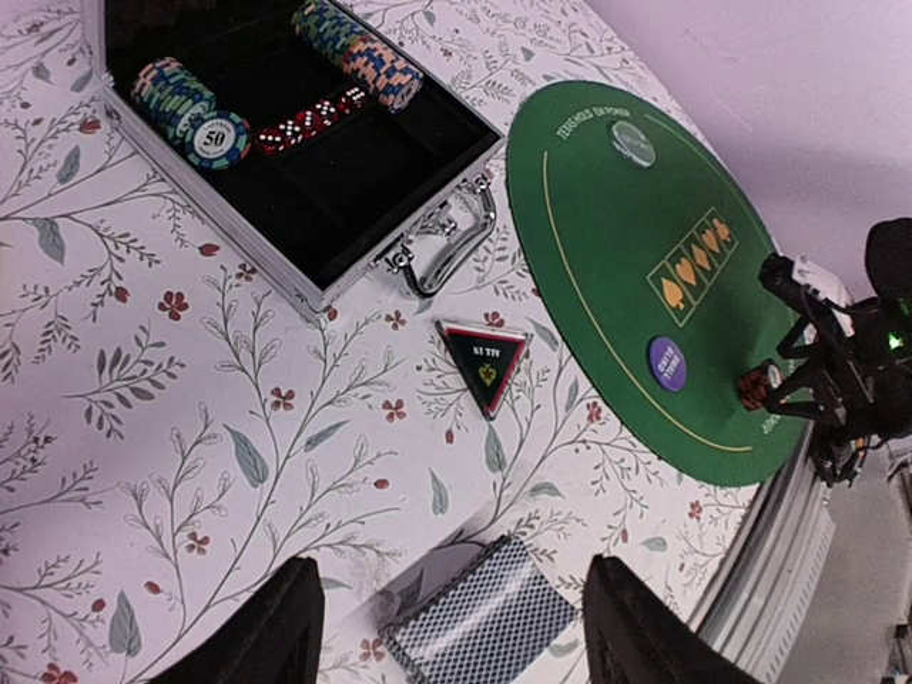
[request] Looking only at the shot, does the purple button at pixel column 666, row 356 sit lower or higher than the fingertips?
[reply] higher
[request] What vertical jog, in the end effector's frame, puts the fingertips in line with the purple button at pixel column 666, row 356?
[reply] down by 91 mm
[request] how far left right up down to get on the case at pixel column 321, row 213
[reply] left by 78 mm, up by 35 mm
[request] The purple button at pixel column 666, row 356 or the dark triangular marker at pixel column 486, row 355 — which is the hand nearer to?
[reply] the dark triangular marker
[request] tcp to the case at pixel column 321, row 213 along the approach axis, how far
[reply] 214 mm
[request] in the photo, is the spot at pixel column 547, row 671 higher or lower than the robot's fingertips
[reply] lower
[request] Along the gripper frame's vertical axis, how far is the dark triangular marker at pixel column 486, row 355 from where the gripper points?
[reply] down by 54 mm
